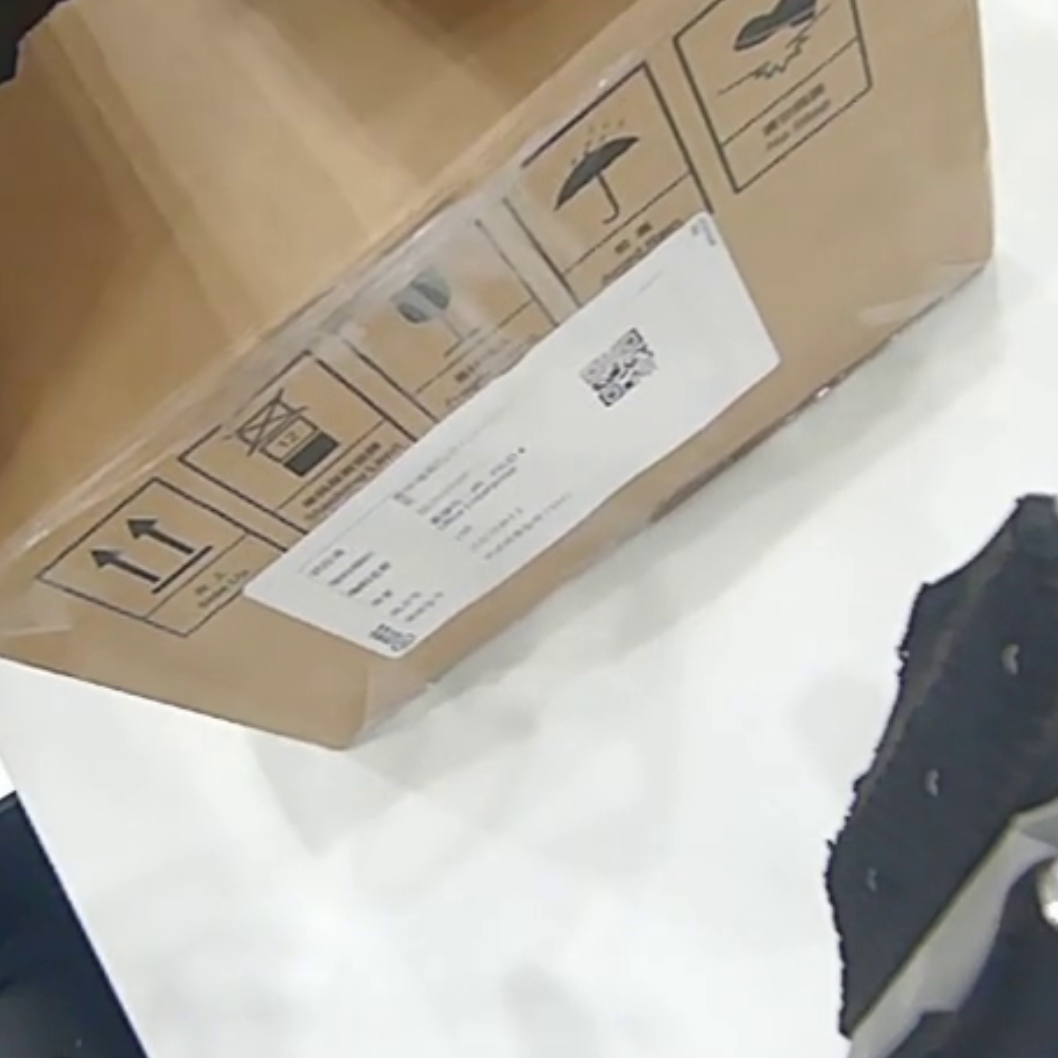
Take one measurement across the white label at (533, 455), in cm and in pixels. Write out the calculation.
Actual size ~ 13.0 cm
Edge pixels: (322, 628), (742, 286)
Size in the image = sqrt((742 - 322)**2 + (628 - 286)**2) = 542 px
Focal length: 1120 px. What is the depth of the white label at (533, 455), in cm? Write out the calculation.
Distance from the camera = focal length * actual size / size in the image = 1120 * 13.0 / 542 = 26.9 cm
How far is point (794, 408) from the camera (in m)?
0.304
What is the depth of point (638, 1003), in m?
0.278
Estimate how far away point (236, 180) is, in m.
0.216
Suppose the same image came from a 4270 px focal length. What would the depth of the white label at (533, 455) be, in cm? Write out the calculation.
Distance from the camera = focal length * actual size / size in the image = 4270 * 13.0 / 542 = 102.4 cm
